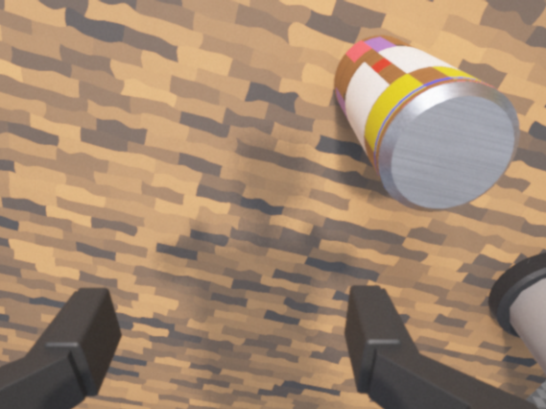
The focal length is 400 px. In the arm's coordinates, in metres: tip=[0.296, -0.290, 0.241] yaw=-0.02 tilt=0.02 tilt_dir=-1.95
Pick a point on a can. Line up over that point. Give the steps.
Can: at (425, 124)
Where the gripper would land: (254, 104)
Gap right in the image ~ 0.066 m
Gap up in the image ~ 0.029 m, ignoring height (the point only appears below the landing spot because of the viewpoint)
Image right, in the arm's axes = (cos(yaw), sin(yaw)) = (cos(-0.02), sin(-0.02)) = (1.000, -0.020)
Image up, in the arm's axes = (-sin(yaw), cos(yaw)) = (0.020, 1.000)
Move = gap right * image right + gap up * image up = 0.066 * (1.000, -0.020) + 0.029 * (0.020, 1.000) = (0.067, 0.028) m
New position = tip + move = (0.296, -0.290) + (0.067, 0.028) = (0.363, -0.262) m
Distance to move = sqrt(0.067**2 + 0.028**2) = 0.073 m
Lined up already (within 0.02 m)? 0.073 >= 0.02, so no
